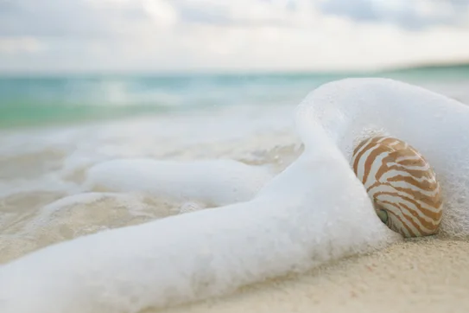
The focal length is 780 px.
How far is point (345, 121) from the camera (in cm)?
104.7
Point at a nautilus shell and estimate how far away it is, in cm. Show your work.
Pixel: (399, 185)
Edges: (366, 139), (434, 233)
Size in the image = √((434 − 366)² + (233 − 139)²) = 116 px
Actual size ≈ 14.0 cm
Distance from the camera = focal length × actual size / size in the image = 780 × 14.0 / 116 = 94.1 cm
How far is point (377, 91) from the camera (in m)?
1.098
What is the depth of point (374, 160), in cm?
96.0
